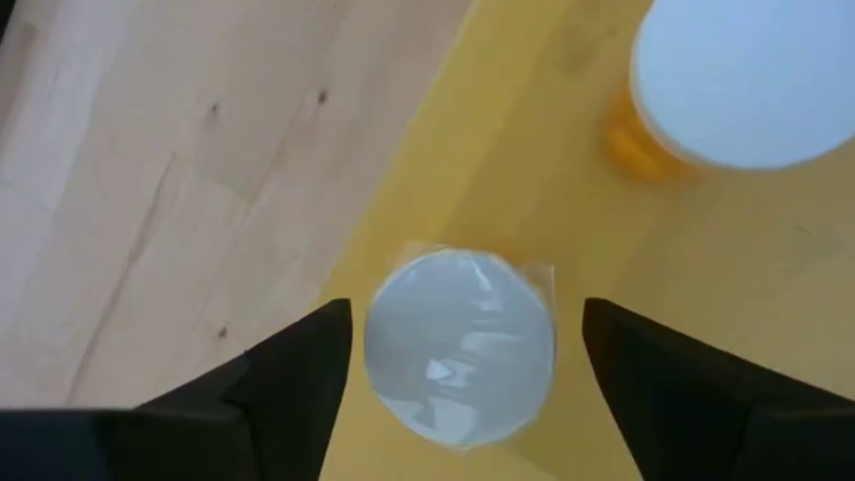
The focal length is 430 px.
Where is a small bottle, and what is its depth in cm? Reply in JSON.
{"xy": [461, 348], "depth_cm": 9.7}
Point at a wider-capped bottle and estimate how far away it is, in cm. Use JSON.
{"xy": [742, 80], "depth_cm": 8.3}
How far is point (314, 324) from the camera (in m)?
0.09
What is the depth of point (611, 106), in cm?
15.0
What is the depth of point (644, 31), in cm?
8.6
